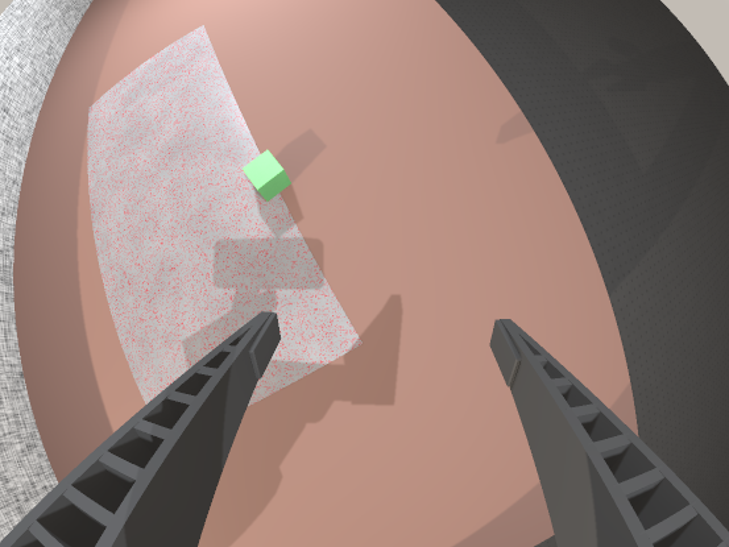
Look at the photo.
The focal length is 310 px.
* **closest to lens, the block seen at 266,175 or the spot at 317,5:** block seen at 266,175
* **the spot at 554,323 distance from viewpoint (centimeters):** 23.5
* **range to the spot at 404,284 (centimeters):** 24.5
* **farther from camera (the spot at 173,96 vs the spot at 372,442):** spot at 173,96
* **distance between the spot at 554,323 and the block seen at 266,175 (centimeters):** 27.8
